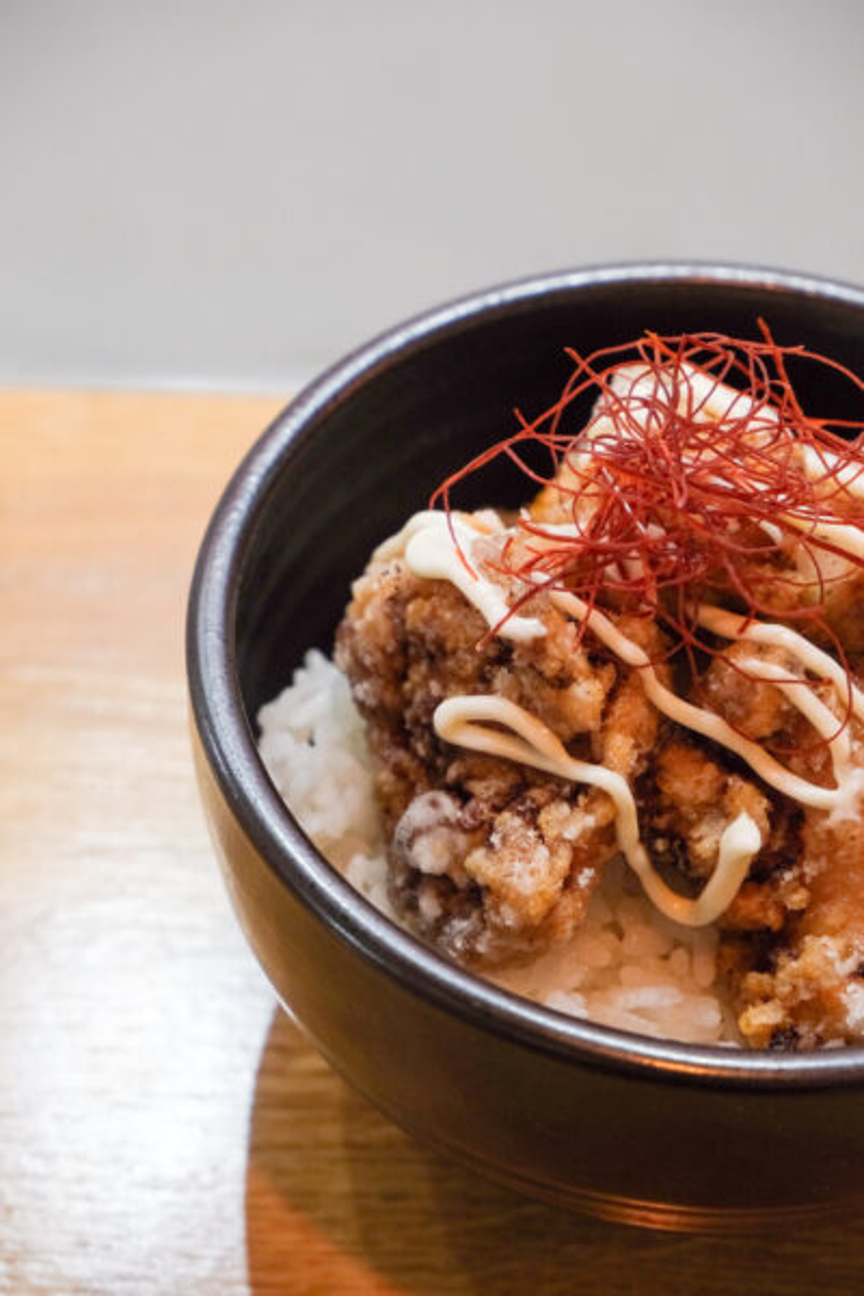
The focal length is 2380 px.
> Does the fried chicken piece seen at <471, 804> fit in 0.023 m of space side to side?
No
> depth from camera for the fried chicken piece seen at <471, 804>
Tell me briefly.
Depth: 0.299 m.
